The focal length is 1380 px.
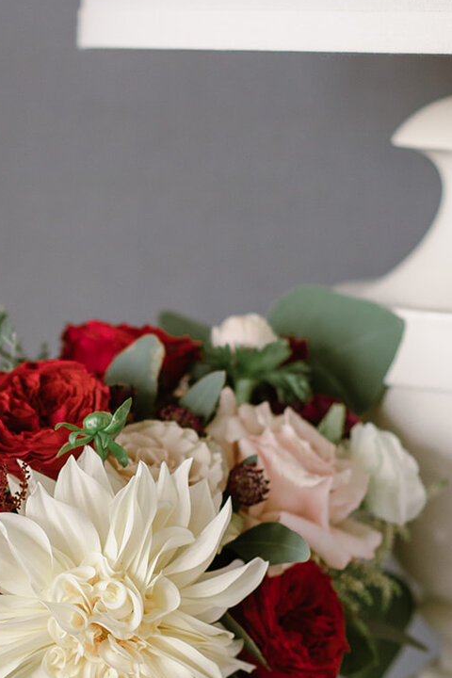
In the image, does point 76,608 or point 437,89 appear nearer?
point 76,608

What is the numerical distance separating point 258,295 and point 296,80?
17 centimetres

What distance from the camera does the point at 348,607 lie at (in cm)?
83

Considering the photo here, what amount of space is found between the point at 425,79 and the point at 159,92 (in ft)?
0.69

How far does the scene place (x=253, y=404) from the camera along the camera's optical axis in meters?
0.79

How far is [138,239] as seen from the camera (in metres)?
1.10

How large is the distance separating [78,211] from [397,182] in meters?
0.26

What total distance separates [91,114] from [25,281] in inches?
5.5

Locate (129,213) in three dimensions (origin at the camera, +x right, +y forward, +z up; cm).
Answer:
(-8, 110, 10)

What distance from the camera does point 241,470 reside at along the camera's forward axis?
27.4 inches

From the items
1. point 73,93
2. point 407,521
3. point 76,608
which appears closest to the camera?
point 76,608

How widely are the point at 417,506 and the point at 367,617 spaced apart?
0.17 m

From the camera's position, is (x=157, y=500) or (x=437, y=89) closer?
(x=157, y=500)

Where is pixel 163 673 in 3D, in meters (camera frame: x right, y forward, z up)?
(-0.03, 0.62, -0.15)

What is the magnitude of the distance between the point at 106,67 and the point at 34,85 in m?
0.06

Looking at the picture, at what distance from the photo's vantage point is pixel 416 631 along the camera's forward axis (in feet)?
3.69

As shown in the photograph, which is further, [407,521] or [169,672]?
[407,521]

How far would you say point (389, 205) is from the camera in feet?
3.67

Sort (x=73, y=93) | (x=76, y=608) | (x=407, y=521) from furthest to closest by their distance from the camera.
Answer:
1. (x=73, y=93)
2. (x=407, y=521)
3. (x=76, y=608)

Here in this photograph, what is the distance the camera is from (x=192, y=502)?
0.64 metres

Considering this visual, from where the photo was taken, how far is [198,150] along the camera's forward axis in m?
1.10

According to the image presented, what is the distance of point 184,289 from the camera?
1.11m

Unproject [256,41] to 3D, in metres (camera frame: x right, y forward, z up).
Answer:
(0.01, 0.68, 0.14)
